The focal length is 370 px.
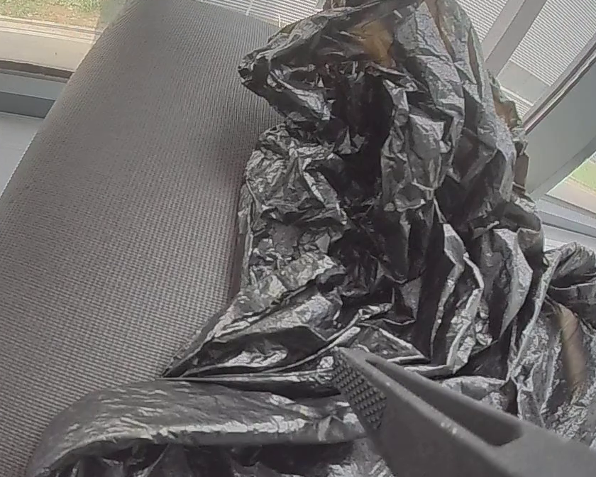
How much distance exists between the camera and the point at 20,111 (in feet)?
1.803

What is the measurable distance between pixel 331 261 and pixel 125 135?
0.111 metres

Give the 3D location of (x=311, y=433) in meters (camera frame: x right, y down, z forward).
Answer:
(0.007, 0.053, 0.101)

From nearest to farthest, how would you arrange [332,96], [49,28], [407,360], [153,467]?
[153,467], [407,360], [332,96], [49,28]

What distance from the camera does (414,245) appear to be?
0.493 feet

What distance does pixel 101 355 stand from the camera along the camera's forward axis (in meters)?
0.111

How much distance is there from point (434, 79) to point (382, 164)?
44 millimetres

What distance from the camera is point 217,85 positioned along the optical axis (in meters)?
0.206

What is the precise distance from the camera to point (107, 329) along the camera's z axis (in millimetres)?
116

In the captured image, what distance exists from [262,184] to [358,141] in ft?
0.151

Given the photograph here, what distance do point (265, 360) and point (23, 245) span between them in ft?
0.325

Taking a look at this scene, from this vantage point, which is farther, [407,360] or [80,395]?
[407,360]

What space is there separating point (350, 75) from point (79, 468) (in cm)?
17.8

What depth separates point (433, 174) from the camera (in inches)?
5.69

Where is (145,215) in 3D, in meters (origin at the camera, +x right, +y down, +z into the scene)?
(-0.062, -0.009, 0.144)

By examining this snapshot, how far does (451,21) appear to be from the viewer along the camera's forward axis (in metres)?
0.168

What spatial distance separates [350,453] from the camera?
120 millimetres

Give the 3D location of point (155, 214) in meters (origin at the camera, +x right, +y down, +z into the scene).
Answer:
(-0.059, -0.009, 0.146)

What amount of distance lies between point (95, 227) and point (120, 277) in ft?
0.079

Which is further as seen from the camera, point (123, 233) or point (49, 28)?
point (49, 28)

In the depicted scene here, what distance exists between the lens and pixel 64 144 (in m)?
0.142

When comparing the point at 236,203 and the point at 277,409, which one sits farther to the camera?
the point at 236,203

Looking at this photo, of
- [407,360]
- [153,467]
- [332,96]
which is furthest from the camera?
[332,96]
